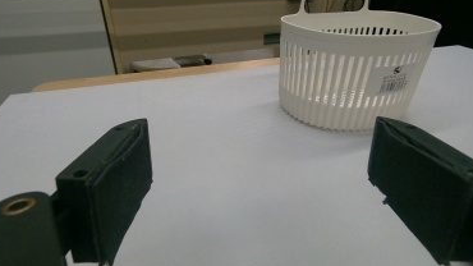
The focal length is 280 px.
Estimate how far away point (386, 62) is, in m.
0.245
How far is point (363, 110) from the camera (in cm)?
27.1
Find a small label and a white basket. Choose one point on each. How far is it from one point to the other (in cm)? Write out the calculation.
Small label: pixel (398, 78), depth ~ 25.8 cm
White basket: pixel (358, 72), depth ~ 25.0 cm
Difference across the image ~ 4.1 cm
Depth difference = 25.8 - 25.0 = 0.8 cm
Total distance = sqrt(difference across the image**2 + depth difference**2) = sqrt(4.1**2 + 0.8**2) = 4.2 cm
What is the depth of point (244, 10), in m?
1.452
